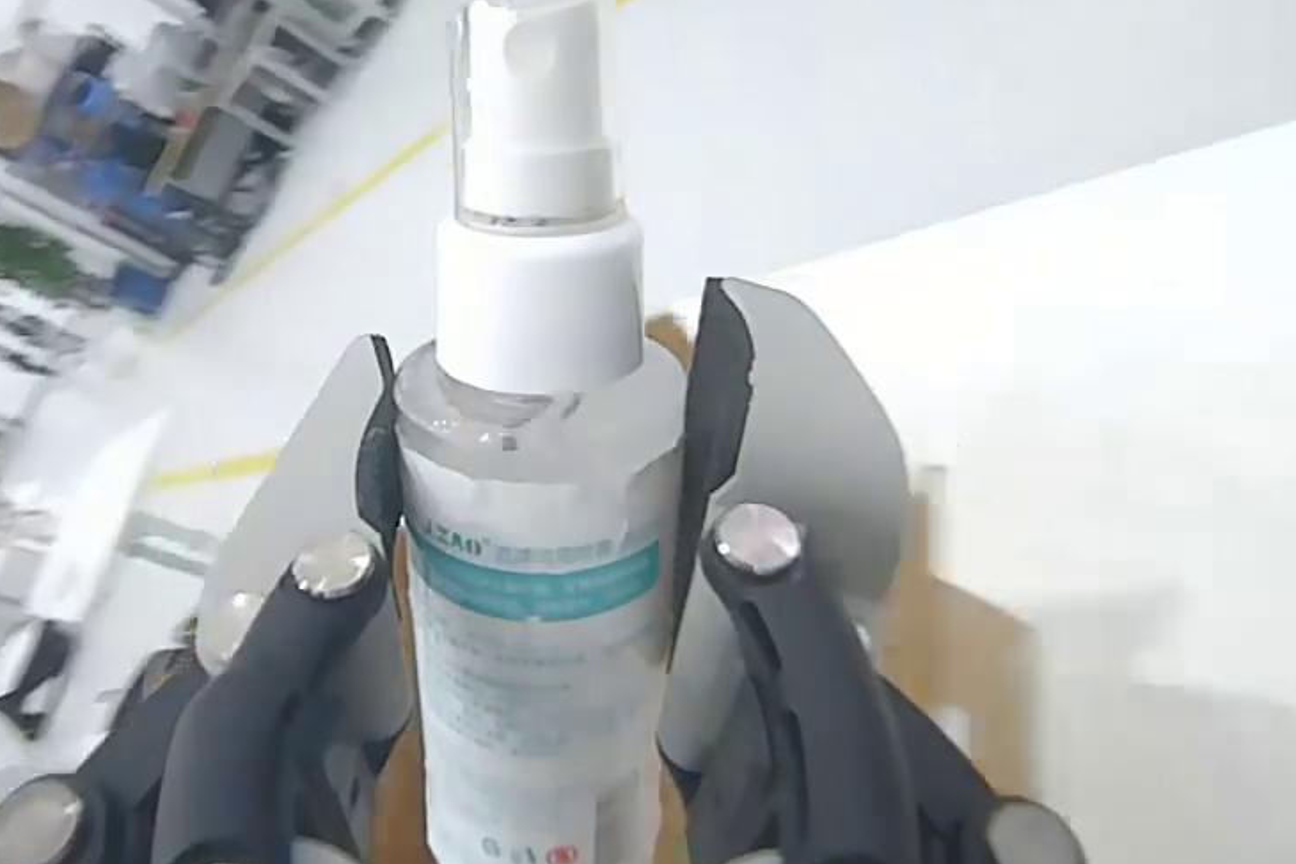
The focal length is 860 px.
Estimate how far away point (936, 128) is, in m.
1.579
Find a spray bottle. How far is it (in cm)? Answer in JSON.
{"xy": [537, 419], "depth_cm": 10.7}
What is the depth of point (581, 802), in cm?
12.1
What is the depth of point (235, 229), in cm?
551.4
